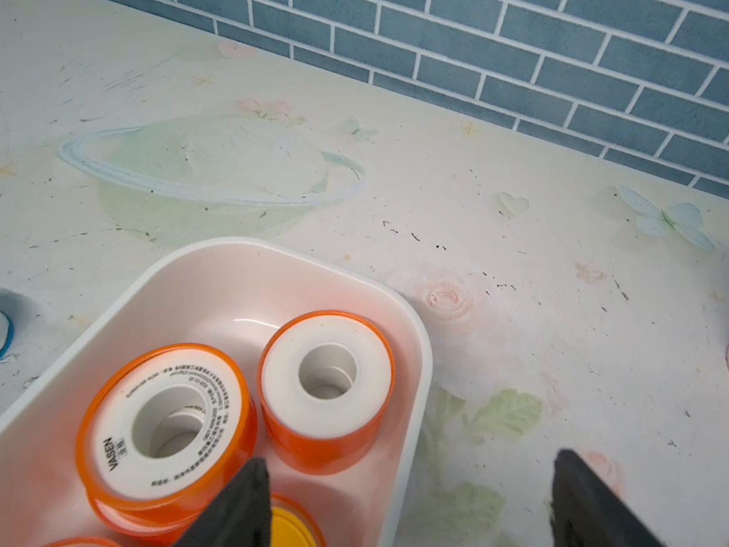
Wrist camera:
Width of the orange roll located at (325, 376) greater than 0.11m?

No

At what distance from the camera does the orange roll located at (325, 376) appear?

About 0.245m

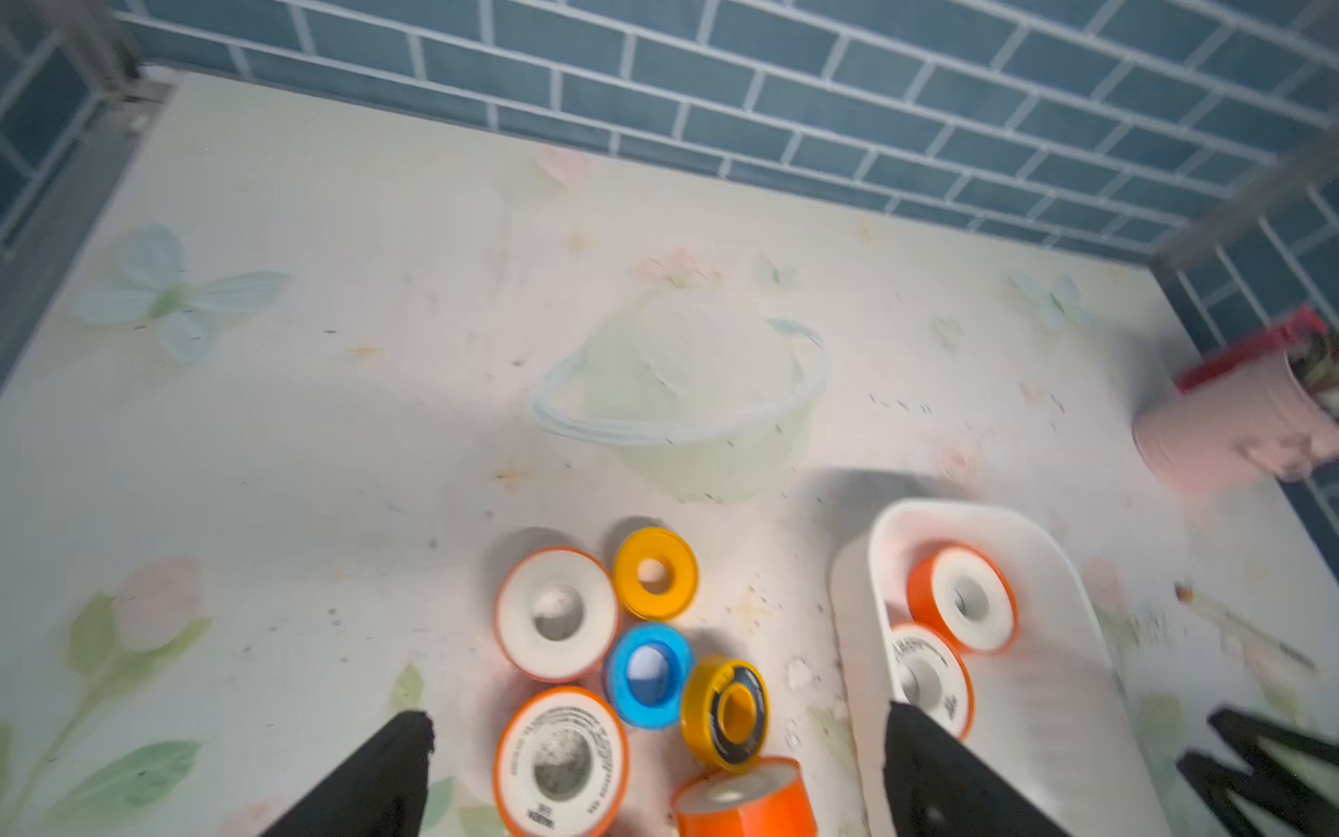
Width of the yellow roll located at (727, 690) greater than 0.1m?

No

At what distance from the camera does the yellow roll located at (727, 690) appear?

About 0.270m

